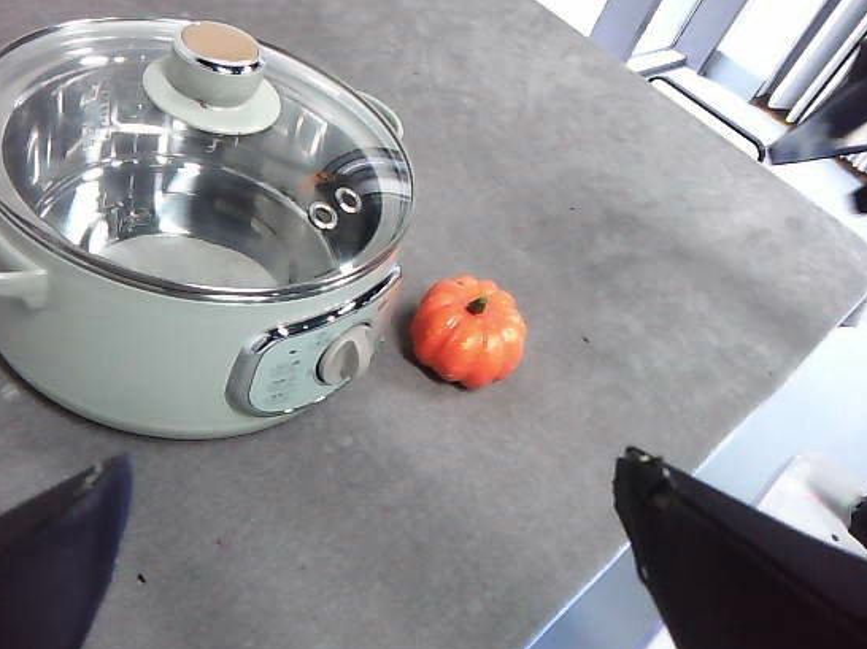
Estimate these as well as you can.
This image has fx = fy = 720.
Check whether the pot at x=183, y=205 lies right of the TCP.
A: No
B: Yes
A: No

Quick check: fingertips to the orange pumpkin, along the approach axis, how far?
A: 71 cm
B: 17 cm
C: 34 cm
C: 34 cm

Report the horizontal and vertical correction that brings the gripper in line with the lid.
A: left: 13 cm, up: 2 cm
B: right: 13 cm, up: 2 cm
A: left: 13 cm, up: 2 cm

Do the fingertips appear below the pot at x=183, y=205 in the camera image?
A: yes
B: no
A: yes

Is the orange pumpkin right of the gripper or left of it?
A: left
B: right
B: right

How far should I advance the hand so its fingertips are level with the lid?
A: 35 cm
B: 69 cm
A: 35 cm

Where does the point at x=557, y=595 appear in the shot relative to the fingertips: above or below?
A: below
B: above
A: below

